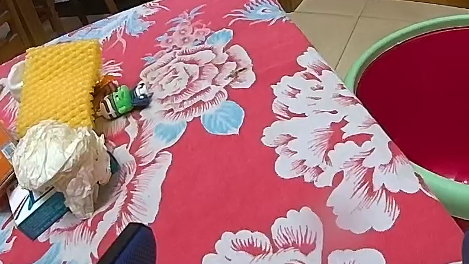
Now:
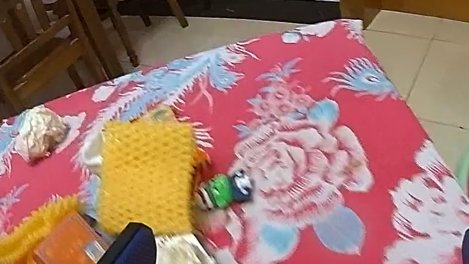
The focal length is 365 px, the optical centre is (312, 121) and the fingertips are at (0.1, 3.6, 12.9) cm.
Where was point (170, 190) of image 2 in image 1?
[74, 91]
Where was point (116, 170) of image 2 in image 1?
[33, 85]
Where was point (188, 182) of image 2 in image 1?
[90, 84]
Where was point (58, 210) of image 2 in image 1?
out of view
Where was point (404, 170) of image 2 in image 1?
[286, 69]
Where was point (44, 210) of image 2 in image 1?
out of view
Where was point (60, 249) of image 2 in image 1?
out of view
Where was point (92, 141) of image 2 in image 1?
[16, 71]
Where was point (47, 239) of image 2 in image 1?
out of view
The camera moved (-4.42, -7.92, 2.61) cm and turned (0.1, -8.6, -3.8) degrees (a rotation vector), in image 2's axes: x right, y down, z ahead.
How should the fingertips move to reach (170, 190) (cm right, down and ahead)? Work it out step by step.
Match in image 1: (74, 91)
Lens distortion: too large to triangulate
Depth ≈ 23.0 cm
Right of the camera ≈ -9.6 cm
Down from the camera ≈ 4.6 cm
Offset = (right, down, depth) - fingertips = (-9.6, 4.6, 23.0) - (0.1, 3.6, 12.9) = (-9.7, 1.0, 10.1) cm
Would closing now pinch that exact spot? no
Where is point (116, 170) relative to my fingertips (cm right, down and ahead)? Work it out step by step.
Match in image 1: (33, 85)
Lens distortion: too large to triangulate
Depth ≈ 23.9 cm
Right of the camera ≈ -14.4 cm
Down from the camera ≈ 3.6 cm
Offset = (right, down, depth) - fingertips = (-14.4, 3.6, 23.9) - (0.1, 3.6, 12.9) = (-14.5, 0.0, 11.0) cm
Would closing now pinch that exact spot? no
